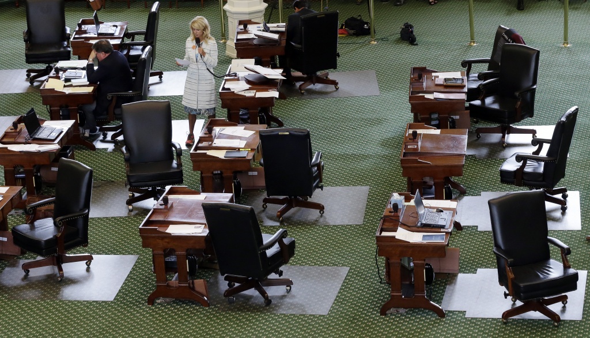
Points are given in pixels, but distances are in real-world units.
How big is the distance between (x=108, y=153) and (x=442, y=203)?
704cm

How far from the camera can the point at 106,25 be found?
2423 cm

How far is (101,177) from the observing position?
19.6 metres

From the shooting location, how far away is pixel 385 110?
22.3 metres

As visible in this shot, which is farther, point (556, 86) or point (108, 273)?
point (556, 86)

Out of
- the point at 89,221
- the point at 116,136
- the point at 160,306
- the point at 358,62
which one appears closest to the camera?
the point at 160,306

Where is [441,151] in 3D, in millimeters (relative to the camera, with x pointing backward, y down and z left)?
(-16594, -173, -1440)

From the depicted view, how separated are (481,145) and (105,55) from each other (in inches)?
181

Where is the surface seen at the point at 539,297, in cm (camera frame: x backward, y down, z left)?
(-1350, 103, -196)

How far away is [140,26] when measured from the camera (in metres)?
28.7

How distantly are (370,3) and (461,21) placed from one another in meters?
2.74

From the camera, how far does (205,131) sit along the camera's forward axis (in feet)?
59.3

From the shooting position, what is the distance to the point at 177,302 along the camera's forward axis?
15.0 m

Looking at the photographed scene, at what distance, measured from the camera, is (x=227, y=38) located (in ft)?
90.5

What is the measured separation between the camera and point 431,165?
16156 millimetres

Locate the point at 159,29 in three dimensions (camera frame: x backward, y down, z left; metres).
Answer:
(-28.98, -2.41, 2.33)

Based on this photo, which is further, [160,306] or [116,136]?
[116,136]

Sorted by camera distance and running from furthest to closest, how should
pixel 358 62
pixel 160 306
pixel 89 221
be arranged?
pixel 358 62 > pixel 89 221 > pixel 160 306

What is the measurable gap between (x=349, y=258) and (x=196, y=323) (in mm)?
2218

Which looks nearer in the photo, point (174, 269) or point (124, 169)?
point (174, 269)

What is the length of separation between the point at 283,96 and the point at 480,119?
377 cm

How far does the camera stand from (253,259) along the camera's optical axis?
46.3 feet

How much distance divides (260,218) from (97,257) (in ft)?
6.36
